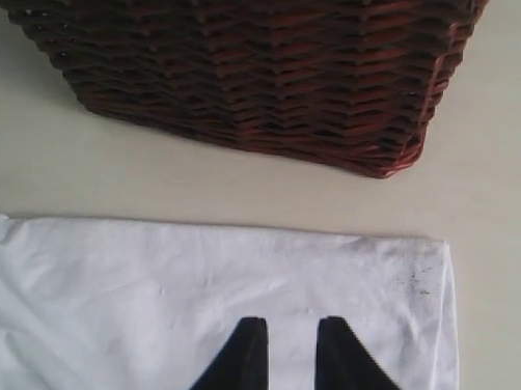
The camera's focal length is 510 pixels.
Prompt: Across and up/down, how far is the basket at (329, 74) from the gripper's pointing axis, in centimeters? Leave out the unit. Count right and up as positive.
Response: 2.2, 4.6

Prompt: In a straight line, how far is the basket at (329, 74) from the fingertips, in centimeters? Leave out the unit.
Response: 19.5

